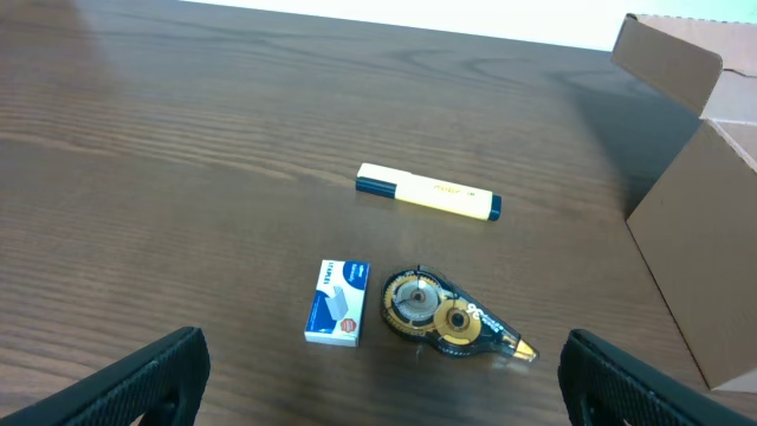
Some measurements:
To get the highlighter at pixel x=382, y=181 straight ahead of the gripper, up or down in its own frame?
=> down
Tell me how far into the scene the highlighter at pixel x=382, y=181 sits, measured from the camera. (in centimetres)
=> 30.8 cm
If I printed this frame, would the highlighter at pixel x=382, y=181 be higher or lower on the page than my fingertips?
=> higher
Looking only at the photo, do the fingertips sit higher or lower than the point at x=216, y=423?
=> higher
